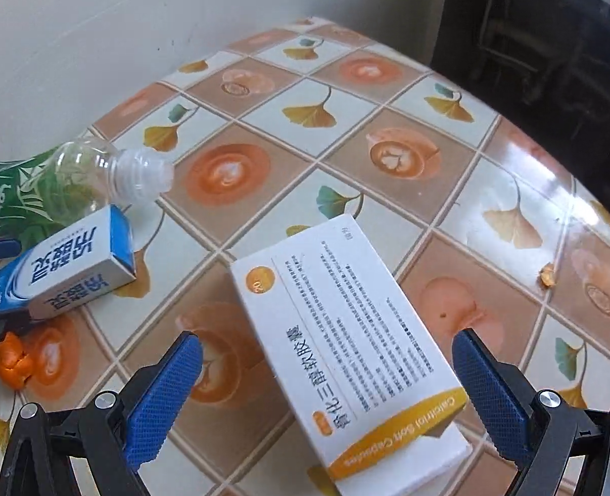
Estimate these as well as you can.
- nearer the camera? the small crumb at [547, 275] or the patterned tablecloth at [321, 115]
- The small crumb.
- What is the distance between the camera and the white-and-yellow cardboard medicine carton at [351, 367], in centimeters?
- About 12.3 centimeters.
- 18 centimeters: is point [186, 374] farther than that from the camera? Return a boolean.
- False
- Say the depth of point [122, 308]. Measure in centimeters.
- About 17.4 centimeters.
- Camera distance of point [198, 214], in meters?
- About 0.208 meters.
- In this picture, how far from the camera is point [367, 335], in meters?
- About 0.129 meters.
